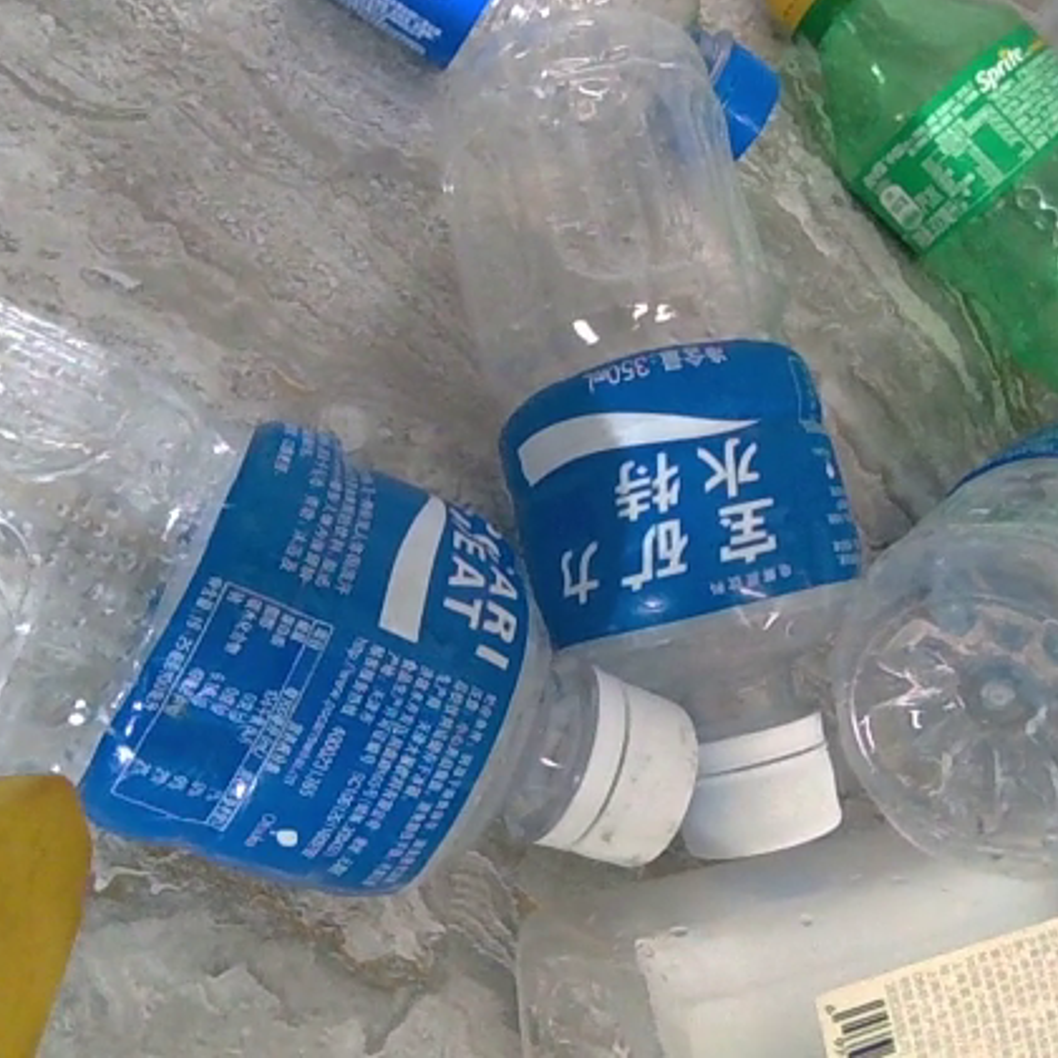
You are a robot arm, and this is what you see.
Query: After a horizontal flip of the picture, would the blue-labelled bottle near (663, 447) sit further to the right or left than the barcode?
Result: Right.
Query: If pixel rows were numbered from the bottom of the photo upward, which of the blue-labelled bottle near (663, 447) or the barcode would sit on a higher-numbered row?
Result: The blue-labelled bottle.
Query: Does a tool sliding straight from the barcode to the blue-labelled bottle near (663, 447) move toward the image's left edge?
Result: Yes.
